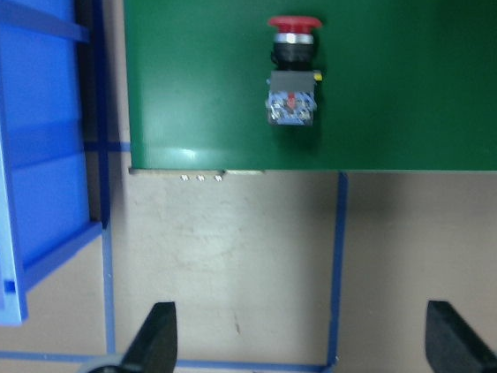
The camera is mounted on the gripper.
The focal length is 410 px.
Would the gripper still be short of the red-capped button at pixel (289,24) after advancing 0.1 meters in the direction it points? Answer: yep
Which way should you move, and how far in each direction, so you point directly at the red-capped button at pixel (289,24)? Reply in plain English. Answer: You point straight at the red-capped button at pixel (289,24) after moving 0.001 meters left and 0.144 meters up.
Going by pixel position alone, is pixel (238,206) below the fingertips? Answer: Nope.
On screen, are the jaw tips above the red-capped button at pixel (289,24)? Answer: Nope.
